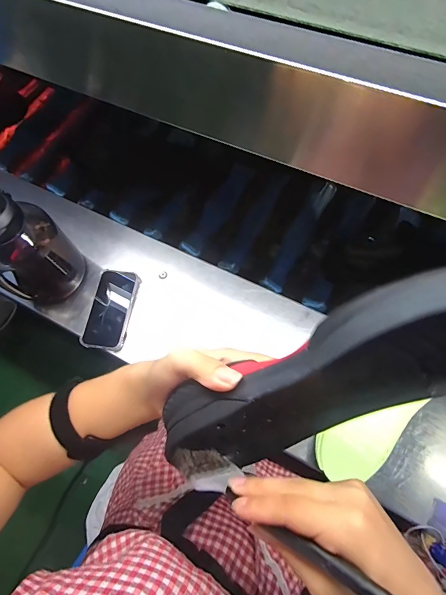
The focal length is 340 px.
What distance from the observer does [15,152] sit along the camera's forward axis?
968 millimetres

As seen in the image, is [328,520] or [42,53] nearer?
[328,520]

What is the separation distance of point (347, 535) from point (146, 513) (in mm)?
315

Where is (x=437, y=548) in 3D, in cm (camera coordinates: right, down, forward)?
(28.2, 33.0, 44.4)

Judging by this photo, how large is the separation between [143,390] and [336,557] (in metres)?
0.176

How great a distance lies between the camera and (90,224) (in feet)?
2.368

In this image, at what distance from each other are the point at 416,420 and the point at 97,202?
79.0 centimetres

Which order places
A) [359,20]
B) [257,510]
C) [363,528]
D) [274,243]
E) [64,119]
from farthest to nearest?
[64,119]
[274,243]
[359,20]
[257,510]
[363,528]

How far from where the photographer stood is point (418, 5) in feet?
0.897

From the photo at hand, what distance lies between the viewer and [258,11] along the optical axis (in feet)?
0.927

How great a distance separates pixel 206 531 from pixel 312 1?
1.776 ft

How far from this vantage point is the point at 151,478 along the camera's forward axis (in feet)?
1.538

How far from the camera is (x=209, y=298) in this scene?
64.2cm

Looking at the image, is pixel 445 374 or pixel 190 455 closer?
pixel 445 374

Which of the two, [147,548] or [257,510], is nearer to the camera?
[257,510]

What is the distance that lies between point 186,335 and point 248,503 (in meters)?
0.400

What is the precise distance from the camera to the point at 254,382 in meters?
0.222

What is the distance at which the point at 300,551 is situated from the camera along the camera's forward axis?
0.212 metres

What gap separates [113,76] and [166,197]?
0.267 m

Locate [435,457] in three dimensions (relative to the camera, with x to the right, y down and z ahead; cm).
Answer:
(32.9, 24.7, 52.3)

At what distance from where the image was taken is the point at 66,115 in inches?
40.22

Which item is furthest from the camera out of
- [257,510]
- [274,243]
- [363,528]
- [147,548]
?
[274,243]

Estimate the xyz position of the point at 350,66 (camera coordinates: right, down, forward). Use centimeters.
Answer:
(8.9, -16.2, 23.7)
